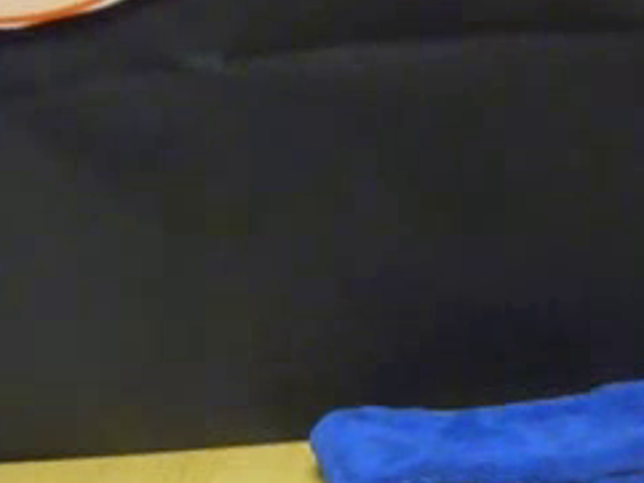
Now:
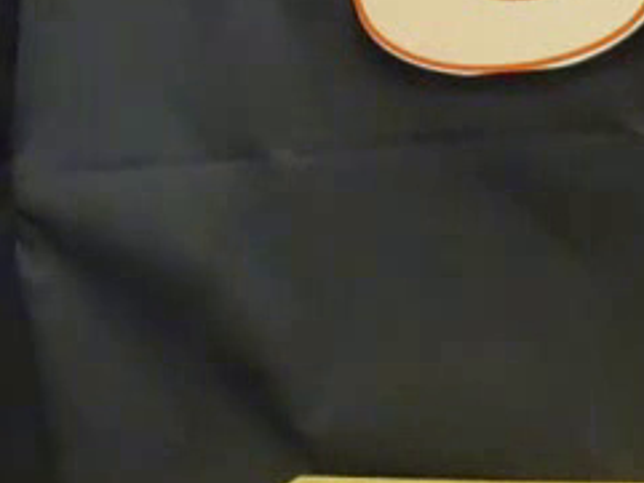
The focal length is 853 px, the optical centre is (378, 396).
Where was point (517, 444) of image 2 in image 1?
[98, 418]
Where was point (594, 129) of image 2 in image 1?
[152, 69]
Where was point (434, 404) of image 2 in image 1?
[10, 383]
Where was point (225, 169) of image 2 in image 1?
out of view
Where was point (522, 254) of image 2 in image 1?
[71, 215]
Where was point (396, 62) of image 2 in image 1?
out of view
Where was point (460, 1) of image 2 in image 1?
out of view
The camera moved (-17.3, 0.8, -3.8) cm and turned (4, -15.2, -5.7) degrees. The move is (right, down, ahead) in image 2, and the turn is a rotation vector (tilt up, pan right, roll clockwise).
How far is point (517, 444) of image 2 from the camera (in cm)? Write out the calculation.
Same point in image 1: (98, 418)
Lens distortion: too large to triangulate
Depth ≈ 75.5 cm
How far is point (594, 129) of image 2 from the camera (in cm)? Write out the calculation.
Same point in image 1: (152, 69)
Lens distortion: too large to triangulate
Depth ≈ 65.6 cm
